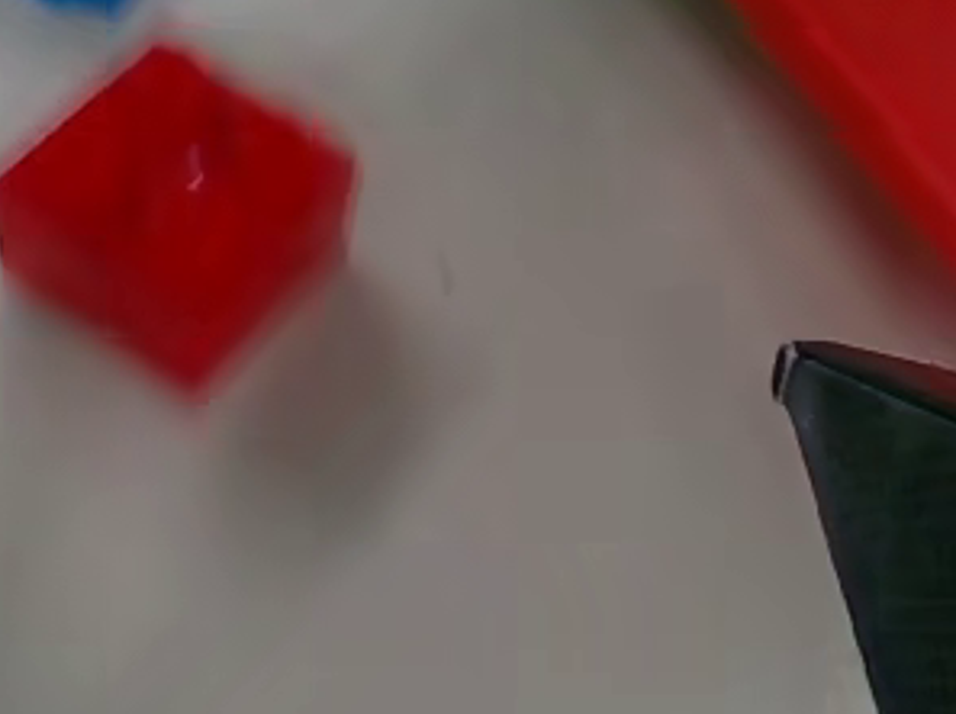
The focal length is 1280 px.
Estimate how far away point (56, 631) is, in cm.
13.6
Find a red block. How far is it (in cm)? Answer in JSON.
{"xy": [178, 207], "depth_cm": 14.4}
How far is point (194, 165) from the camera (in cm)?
14.7
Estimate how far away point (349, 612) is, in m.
0.143
